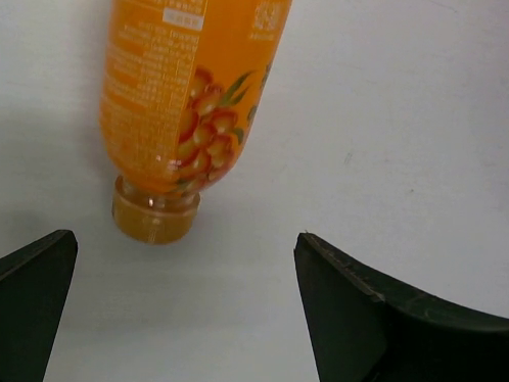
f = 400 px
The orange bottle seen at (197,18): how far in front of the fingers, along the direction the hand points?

0.036 m

